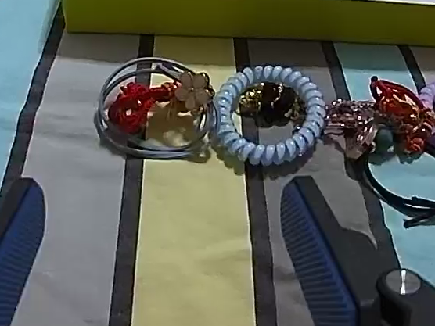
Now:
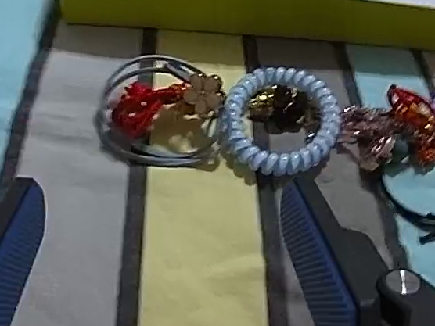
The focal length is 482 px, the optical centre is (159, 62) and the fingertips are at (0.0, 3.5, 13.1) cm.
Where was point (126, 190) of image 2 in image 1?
[123, 181]
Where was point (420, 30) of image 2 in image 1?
[408, 26]
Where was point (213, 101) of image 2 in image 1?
[201, 97]
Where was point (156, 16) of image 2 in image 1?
[153, 22]
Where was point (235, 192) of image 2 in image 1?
[226, 181]
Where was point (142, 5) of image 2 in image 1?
[140, 12]
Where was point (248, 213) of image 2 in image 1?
[237, 200]
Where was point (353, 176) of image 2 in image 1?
[339, 164]
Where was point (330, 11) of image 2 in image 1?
[320, 11]
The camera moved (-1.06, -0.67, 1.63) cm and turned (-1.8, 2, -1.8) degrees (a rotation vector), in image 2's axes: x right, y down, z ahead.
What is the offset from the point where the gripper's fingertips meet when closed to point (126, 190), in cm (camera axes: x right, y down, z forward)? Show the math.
Same point in image 1: (123, 181)
Lens distortion: small
Without the rotation = (123, 181) rotated by (1.8, -2, 1.8) degrees = (103, 164)
Parallax in y = 164 - 190 = -26 px
Pixels from centre = 164 - 62 = 102 px
Depth = (focal length · move down - pixels from centre · move ahead) / parallax = (482 · (-0.67) - 102 · 1.63) / (-26) = (-322.94 - 166.26) / (-26) = -489.2 / (-26) = 18.8 cm
Right of the camera = (x - centre x) · depth / focal length = (126 - 159) · 18.8 / 482 = -1.3 cm
Down from the camera = (y - centre y) · depth / focal length = (190 - 62) · 18.8 / 482 = 5.0 cm
Offset = (right, down, depth) - fingertips = (-1.3, 5.0, 18.8) - (0.0, 3.5, 13.1) = (-1.3, 1.5, 5.7) cm
Between the fingers? no
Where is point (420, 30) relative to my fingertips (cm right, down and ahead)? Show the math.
Same point in image 1: (408, 26)
Lens distortion: too large to triangulate
Estimated depth ≈ 24.3 cm
Right of the camera ≈ 14.7 cm
Down from the camera ≈ -1.8 cm
Offset = (right, down, depth) - fingertips = (14.7, -1.8, 24.3) - (0.0, 3.5, 13.1) = (14.7, -5.3, 11.2) cm
Between the fingers? no
